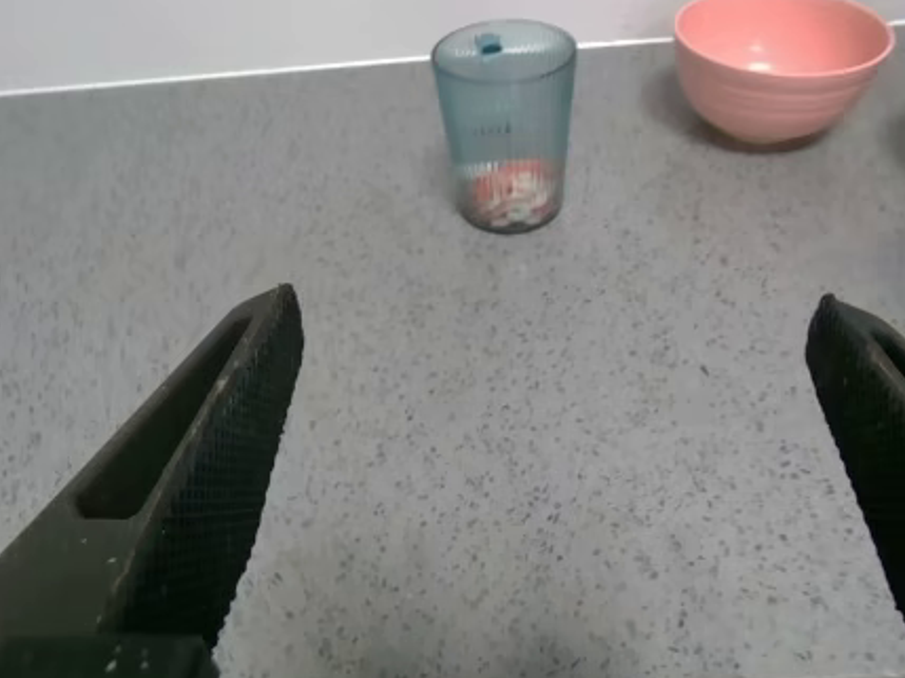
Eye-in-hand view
How long would the cup at column 505, row 93 be if I held it up to a ruler?
1: 441 mm
2: 132 mm
3: 242 mm
4: 73 mm
-> 2
How wide does the cup at column 505, row 93 measure?
1: 21 mm
2: 75 mm
3: 32 mm
4: 49 mm
-> 2
Now find how far the cup at column 505, row 93 is from the solid at column 507, row 189.
1: 265 mm
2: 131 mm
3: 538 mm
4: 65 mm
-> 4
